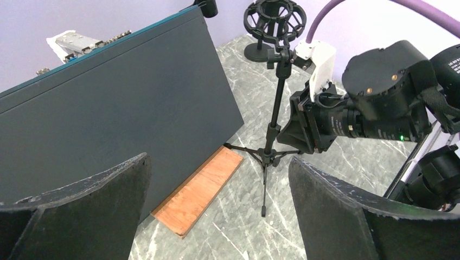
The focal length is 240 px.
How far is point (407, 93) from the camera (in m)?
0.221
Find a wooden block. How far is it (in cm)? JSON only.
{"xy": [178, 213], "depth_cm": 46.8}
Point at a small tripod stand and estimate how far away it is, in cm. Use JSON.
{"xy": [270, 156], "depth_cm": 48.5}
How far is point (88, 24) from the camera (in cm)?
55.6
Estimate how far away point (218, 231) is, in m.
0.459
